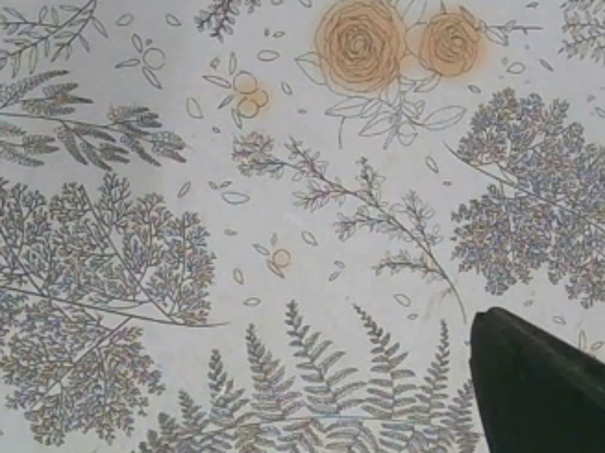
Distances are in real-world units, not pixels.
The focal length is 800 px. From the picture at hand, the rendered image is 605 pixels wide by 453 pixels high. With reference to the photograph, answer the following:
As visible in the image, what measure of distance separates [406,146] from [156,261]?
11.5cm

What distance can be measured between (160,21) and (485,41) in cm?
14.0

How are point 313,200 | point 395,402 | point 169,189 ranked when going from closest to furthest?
point 169,189 < point 313,200 < point 395,402

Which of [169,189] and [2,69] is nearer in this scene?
[2,69]

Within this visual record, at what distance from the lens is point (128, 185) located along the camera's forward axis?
302 mm

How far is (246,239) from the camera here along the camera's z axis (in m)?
0.32

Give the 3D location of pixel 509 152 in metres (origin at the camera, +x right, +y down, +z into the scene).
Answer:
(0.090, -0.033, 0.356)

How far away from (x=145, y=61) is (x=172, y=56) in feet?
0.04

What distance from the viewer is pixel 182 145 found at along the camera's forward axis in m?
0.31

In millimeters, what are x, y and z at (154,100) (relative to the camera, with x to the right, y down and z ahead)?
(-57, -48, 301)

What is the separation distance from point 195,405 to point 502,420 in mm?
207

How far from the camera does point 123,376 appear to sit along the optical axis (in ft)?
1.02

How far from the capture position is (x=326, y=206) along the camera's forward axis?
0.33 meters

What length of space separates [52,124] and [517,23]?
0.20 m

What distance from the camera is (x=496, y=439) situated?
140 millimetres

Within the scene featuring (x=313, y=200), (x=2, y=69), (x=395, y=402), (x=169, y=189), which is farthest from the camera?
(x=395, y=402)

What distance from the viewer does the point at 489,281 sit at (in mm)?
362

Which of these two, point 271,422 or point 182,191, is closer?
point 182,191

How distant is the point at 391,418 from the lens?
0.35 metres

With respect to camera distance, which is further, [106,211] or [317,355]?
[317,355]

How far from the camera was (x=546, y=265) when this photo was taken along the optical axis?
14.61 inches

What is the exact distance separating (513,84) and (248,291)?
14.6cm

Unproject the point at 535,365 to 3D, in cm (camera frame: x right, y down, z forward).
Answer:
(3.4, 2.1, 12.1)
